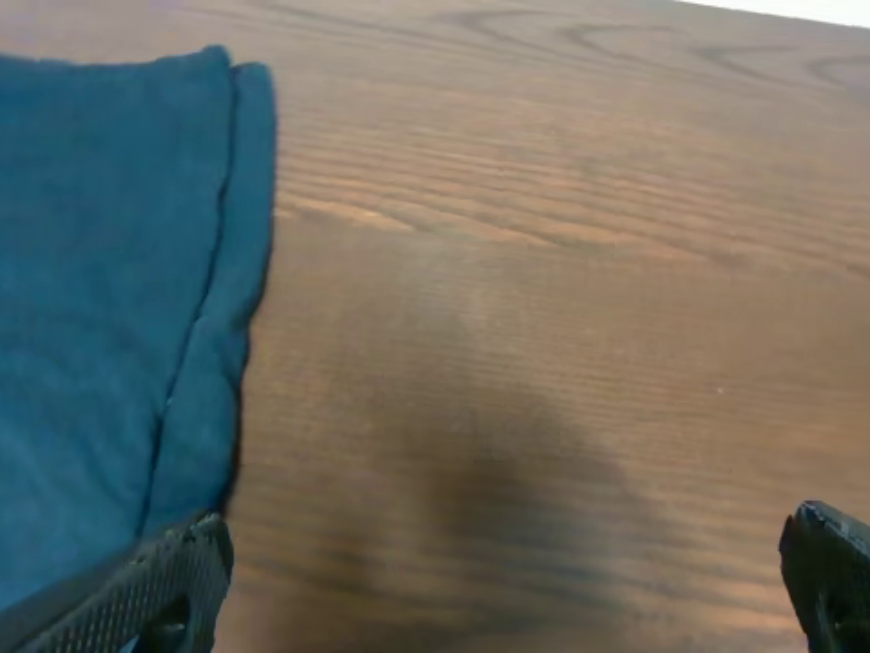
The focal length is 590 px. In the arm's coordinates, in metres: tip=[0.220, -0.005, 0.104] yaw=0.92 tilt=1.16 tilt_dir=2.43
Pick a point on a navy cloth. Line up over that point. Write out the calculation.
Navy cloth: at (98, 164)
Spot straight below the gripper: below the picture
Gap right in the picture ≈ -0.196 m
Gap up in the picture ≈ 0.219 m
Picture right, in the arm's axes = (cos(yaw), sin(yaw)) = (cos(0.92), sin(0.92)) = (0.606, 0.796)
Picture up, in the arm's axes = (-sin(yaw), cos(yaw)) = (-0.796, 0.606)
Move = gap right × picture right + gap up × picture up = -0.196 × (0.606, 0.796) + 0.219 × (-0.796, 0.606) = (-0.293, -0.023) m
Target = tip + move = (0.220, -0.005) + (-0.293, -0.023) = (-0.073, -0.028) m
Length of the move = √((-0.293)² + (-0.023)²) = 0.294 m
Lined up before the move (within 0.02 m)? 0.294 ≥ 0.02, so no
